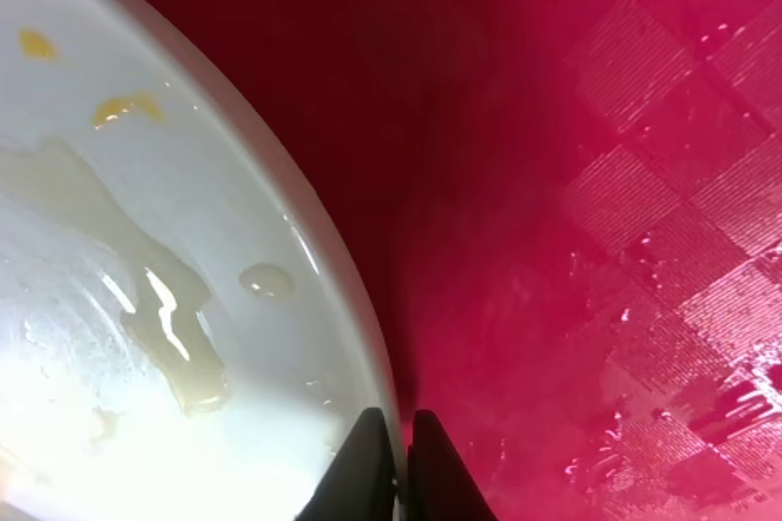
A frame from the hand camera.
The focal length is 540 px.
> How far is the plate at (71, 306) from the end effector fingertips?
The plate at (71, 306) is 6.9 cm away.
